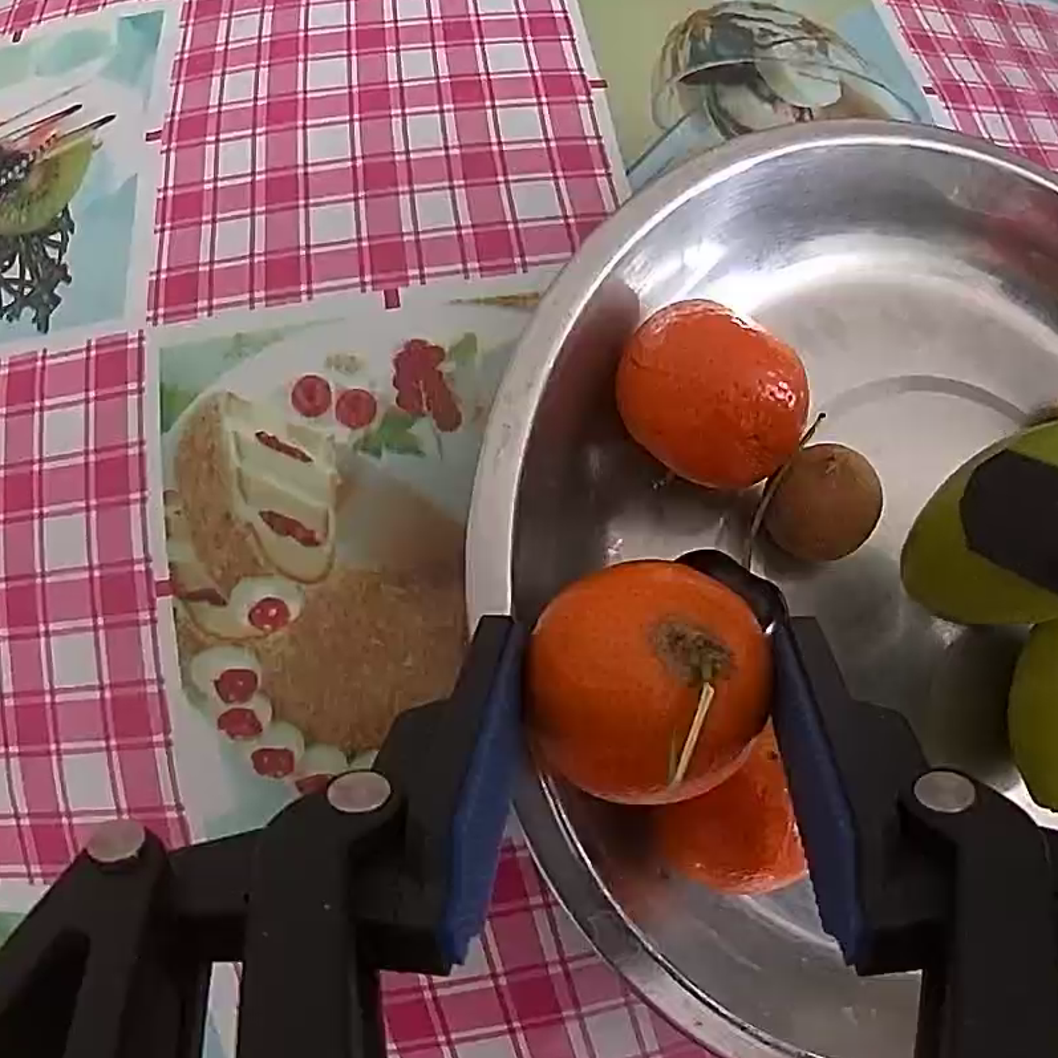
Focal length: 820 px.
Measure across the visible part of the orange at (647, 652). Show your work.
Real span: about 3.5 cm
Opposite edges: (647, 560), (647, 802)
Span in the image = 802 - 560 = 242 px
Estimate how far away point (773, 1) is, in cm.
25.5
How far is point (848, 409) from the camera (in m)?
0.20
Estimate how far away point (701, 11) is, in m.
0.24
